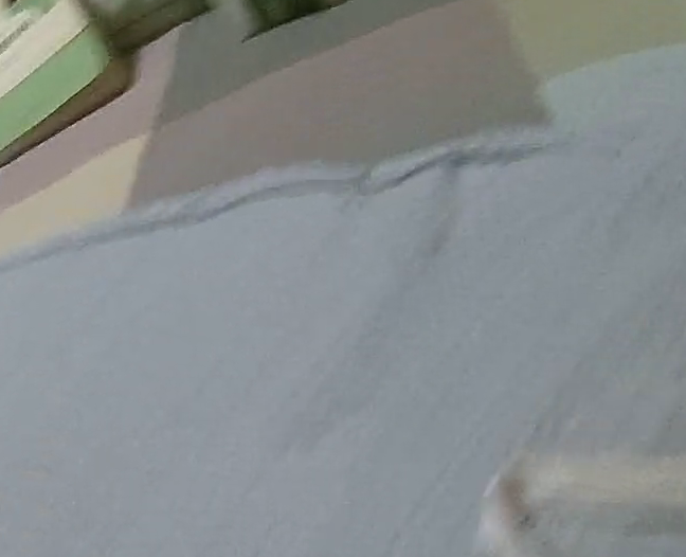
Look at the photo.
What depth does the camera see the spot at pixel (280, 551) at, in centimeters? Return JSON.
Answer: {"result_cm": 23.8}
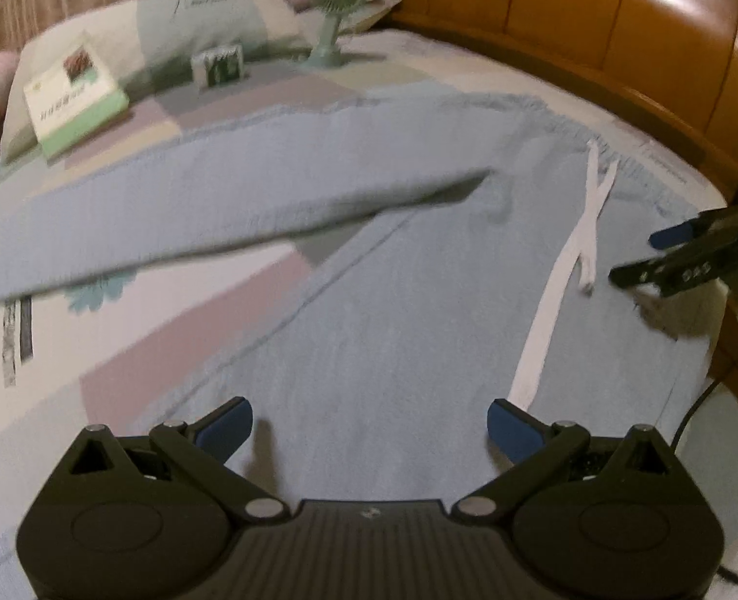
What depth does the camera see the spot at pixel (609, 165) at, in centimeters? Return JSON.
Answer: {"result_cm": 32.9}
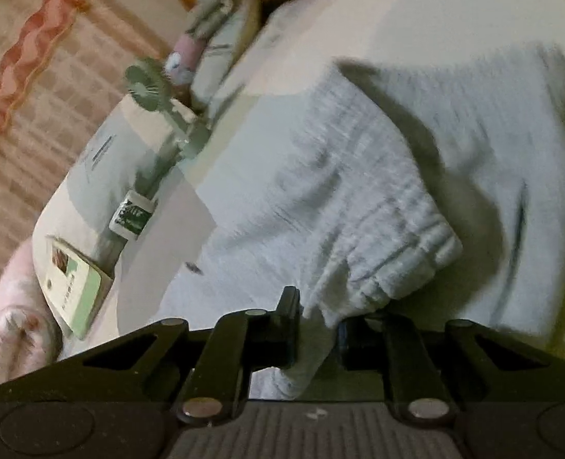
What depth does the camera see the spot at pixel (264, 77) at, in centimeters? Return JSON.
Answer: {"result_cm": 58.4}
